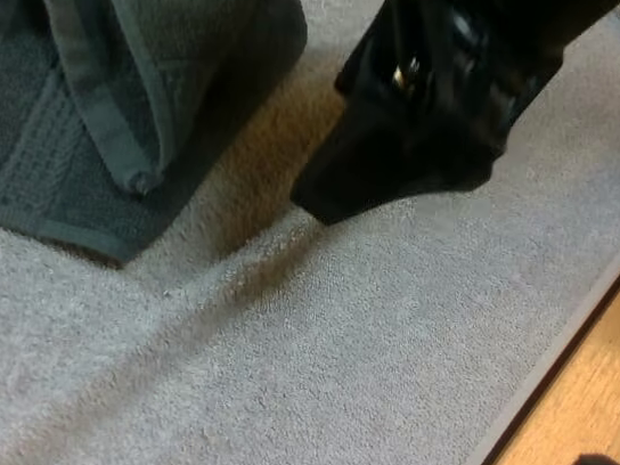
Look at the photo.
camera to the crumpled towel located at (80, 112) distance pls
Roughly 32.3 centimetres.
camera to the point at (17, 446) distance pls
Roughly 26.7 centimetres.
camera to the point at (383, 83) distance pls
Roughly 21.1 centimetres.
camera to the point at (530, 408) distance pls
Roughly 34.4 centimetres.
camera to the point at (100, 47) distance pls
Roughly 32.1 centimetres.
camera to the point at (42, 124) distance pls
Roughly 32.3 centimetres.
